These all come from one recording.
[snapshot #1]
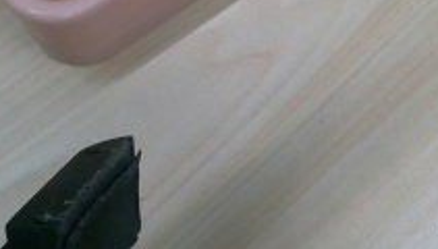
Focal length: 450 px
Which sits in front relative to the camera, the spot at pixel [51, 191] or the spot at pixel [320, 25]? spot at pixel [51, 191]
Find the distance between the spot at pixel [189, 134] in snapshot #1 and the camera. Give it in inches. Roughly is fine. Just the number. 7
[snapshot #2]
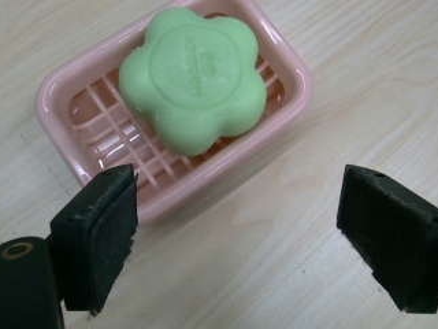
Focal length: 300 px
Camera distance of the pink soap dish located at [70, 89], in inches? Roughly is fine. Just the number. 6
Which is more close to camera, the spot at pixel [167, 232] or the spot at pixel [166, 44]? spot at pixel [166, 44]
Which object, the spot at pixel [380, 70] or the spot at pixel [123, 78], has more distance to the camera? spot at pixel [380, 70]
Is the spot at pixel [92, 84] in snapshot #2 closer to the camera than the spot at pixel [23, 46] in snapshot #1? Yes.
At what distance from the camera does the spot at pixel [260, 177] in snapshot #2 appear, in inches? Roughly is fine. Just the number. 7
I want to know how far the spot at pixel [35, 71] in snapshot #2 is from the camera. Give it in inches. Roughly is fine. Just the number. 7
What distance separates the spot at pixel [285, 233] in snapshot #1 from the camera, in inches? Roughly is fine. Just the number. 6
